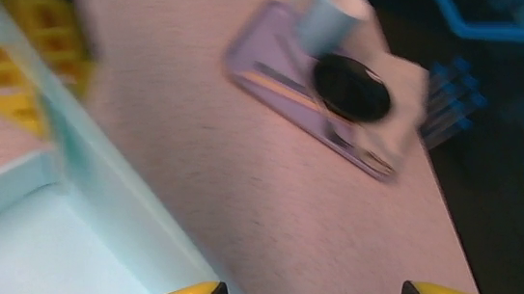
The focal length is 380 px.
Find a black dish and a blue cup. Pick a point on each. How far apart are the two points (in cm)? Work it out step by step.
Black dish: pixel (350, 90), depth ≈ 60.4 cm
Blue cup: pixel (340, 7), depth ≈ 57.9 cm
Gap in the image plane ≈ 12.5 cm
Depth gap = 60.4 − 57.9 = 2.5 cm
Distance = √(gap in the image plane² + depth gap²) = √(12.5² + 2.5²) = 12.7 cm
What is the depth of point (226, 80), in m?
0.50
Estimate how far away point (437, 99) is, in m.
0.67
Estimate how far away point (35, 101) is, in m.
0.16
